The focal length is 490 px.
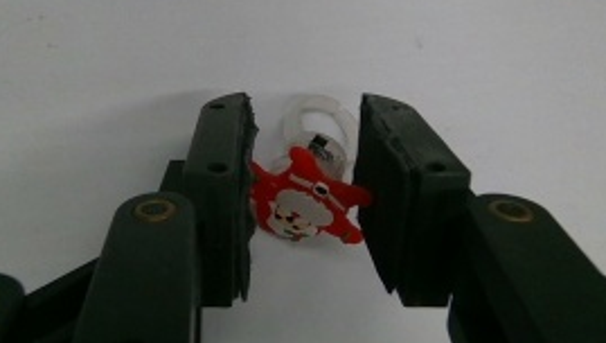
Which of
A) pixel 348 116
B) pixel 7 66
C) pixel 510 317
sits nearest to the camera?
pixel 510 317

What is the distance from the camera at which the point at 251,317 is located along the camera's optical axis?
0.109 m

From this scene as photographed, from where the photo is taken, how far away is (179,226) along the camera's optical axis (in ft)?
0.226

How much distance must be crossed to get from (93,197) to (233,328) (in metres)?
0.041

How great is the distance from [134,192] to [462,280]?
67mm

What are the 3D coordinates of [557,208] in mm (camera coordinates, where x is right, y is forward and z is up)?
(74, 148, -11)

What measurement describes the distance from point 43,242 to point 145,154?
0.088 ft

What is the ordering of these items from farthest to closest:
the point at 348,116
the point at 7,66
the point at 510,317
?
the point at 348,116 → the point at 7,66 → the point at 510,317

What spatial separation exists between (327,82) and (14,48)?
0.242ft

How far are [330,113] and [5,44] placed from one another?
0.074m

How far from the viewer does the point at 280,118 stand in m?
0.116

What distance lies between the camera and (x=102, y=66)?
0.106 meters

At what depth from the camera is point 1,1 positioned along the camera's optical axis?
0.326 feet

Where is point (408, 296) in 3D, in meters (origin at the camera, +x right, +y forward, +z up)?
(0.018, 0.087, -0.021)

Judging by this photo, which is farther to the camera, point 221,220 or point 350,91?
point 350,91

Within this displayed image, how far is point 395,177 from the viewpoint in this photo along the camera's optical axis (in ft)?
0.278

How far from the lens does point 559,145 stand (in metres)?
0.153

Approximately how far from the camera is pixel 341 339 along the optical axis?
0.116 metres

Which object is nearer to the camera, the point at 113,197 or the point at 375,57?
the point at 113,197

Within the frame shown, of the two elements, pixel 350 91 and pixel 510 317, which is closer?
pixel 510 317

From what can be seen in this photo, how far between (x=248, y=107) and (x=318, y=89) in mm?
28

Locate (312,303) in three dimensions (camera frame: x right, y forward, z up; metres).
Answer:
(0.002, 0.115, -0.030)

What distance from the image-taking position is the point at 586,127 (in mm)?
159
